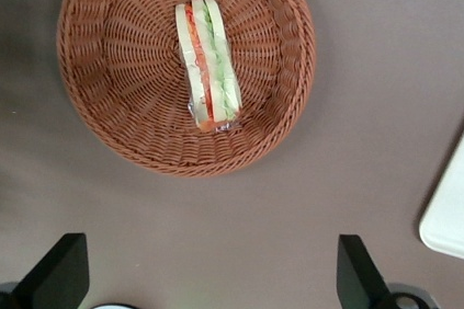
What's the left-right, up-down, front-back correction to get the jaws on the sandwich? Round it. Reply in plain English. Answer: To get to the sandwich: 3 centimetres to the left, 5 centimetres up and 29 centimetres forward.
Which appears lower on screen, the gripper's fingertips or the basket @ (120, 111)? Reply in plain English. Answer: In the frame, the gripper's fingertips appear lower than the basket @ (120, 111).
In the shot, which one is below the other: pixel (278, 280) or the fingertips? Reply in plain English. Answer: Pixel (278, 280) appears below the fingertips in the shot.
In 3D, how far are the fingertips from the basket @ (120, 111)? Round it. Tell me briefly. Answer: My estimate: 40 centimetres.
